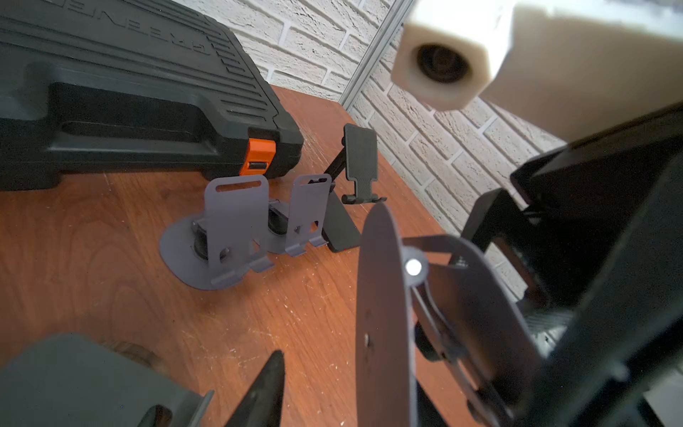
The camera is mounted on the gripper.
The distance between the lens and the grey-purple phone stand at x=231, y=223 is 19.8 centimetres.
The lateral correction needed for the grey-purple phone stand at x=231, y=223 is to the left.
